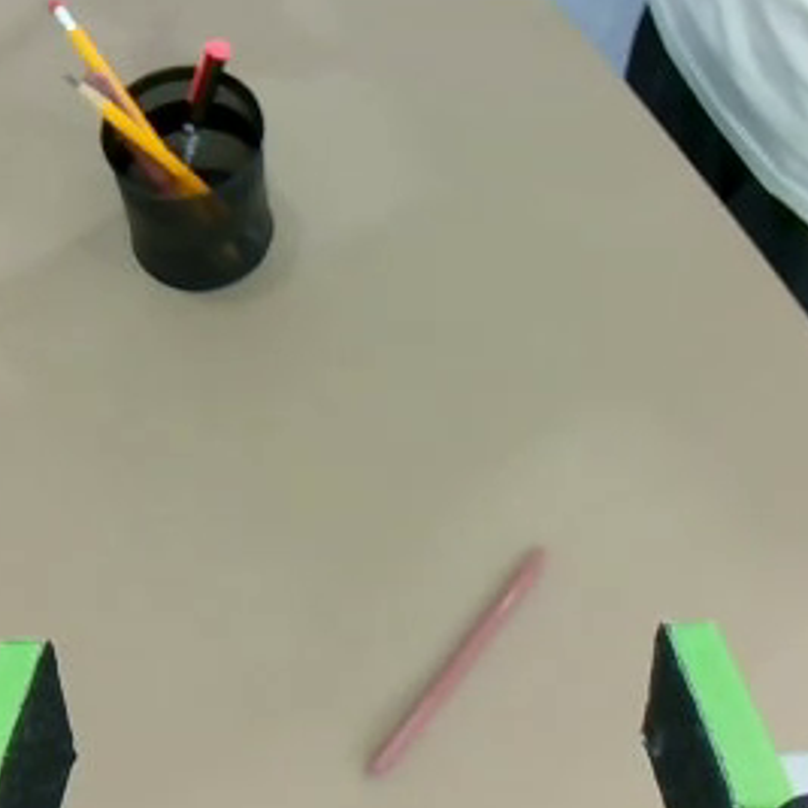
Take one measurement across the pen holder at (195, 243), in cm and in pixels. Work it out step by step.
Physical size ≈ 12.0 cm
Opposite edges: (176, 67), (195, 287)
Size in pixels = √((195 − 176)² + (287 − 67)²) = 221 px
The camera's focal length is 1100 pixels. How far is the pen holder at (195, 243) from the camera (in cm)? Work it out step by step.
Depth = focal length × physical size / size in pixels = 1100 × 12.0 / 221 = 59.7 cm
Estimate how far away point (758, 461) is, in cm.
56.9
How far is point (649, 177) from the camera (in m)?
0.645
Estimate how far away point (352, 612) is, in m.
0.536
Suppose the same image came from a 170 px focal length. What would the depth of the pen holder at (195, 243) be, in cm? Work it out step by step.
Depth = focal length × physical size / size in pixels = 170 × 12.0 / 221 = 9.2 cm
